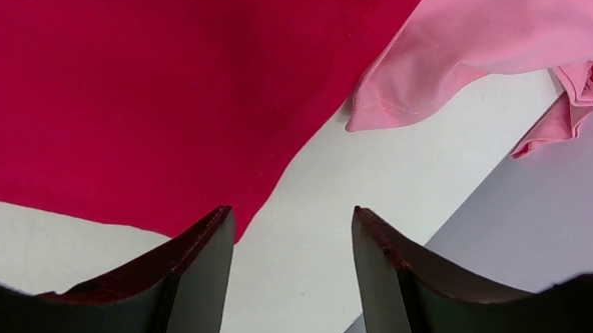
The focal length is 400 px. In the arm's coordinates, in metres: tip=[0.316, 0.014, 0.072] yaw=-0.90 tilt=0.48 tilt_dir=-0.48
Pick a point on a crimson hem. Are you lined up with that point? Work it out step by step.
Crimson hem: pixel (362, 52)
Spot straight below the gripper: (232, 124)
Error right in the image ≈ 0.070 m
Error up in the image ≈ 0.027 m
Image right, in the arm's axes = (cos(yaw), sin(yaw)) = (cos(-0.90), sin(-0.90)) = (0.622, -0.783)
Image up, in the arm's axes = (-sin(yaw), cos(yaw)) = (0.783, 0.622)
Move = error right * image right + error up * image up = 0.070 * (0.622, -0.783) + 0.027 * (0.783, 0.622) = (0.065, -0.038) m
New position = tip + move = (0.316, 0.014) + (0.065, -0.038) = (0.381, -0.024) m
Distance to move = sqrt(0.065^2 + (-0.038)^2) = 0.075 m
Lined up (within 0.02 m)? 0.075 >= 0.02, so no
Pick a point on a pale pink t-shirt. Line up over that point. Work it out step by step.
Pale pink t-shirt: pixel (495, 12)
Spot straight below the gripper: (232, 124)
Error right in the image ≈ 0.140 m
Error up in the image ≈ 0.042 m
Image right, in the arm's axes = (cos(yaw), sin(yaw)) = (cos(-0.90), sin(-0.90)) = (0.622, -0.783)
Image up, in the arm's axes = (-sin(yaw), cos(yaw)) = (0.783, 0.622)
Move = error right * image right + error up * image up = 0.140 * (0.622, -0.783) + 0.042 * (0.783, 0.622) = (0.120, -0.083) m
New position = tip + move = (0.316, 0.014) + (0.120, -0.083) = (0.436, -0.069) m
Distance to move = sqrt(0.120^2 + (-0.083)^2) = 0.146 m
Lined up before the move (within 0.02 m)? 0.146 >= 0.02, so no
